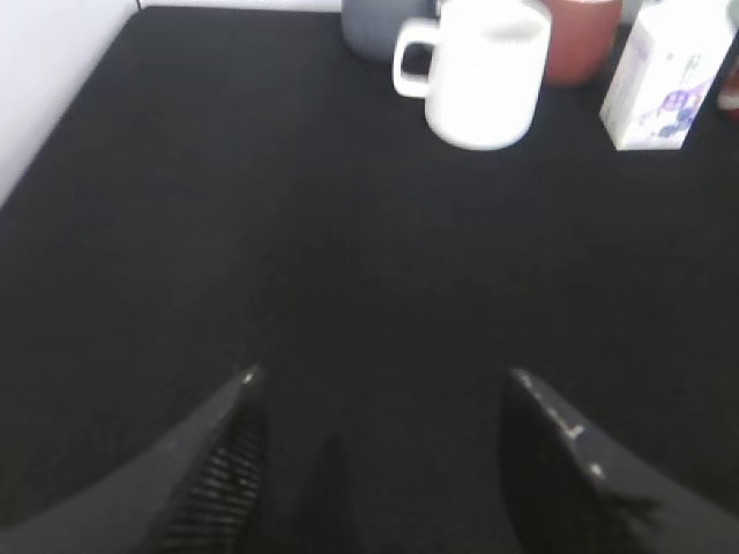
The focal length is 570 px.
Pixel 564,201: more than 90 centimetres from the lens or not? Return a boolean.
False
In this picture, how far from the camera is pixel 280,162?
43.9 centimetres
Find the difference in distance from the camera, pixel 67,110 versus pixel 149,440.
18.4 centimetres
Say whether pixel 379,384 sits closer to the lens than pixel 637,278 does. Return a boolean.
True
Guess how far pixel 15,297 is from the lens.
34.9 centimetres
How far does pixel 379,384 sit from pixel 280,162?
20.4 centimetres
